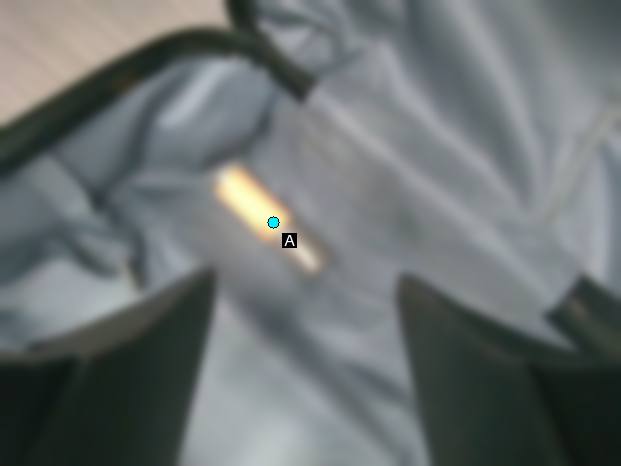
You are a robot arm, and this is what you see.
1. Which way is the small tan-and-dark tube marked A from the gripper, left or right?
left
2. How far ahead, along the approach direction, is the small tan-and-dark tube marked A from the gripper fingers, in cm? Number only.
12.4
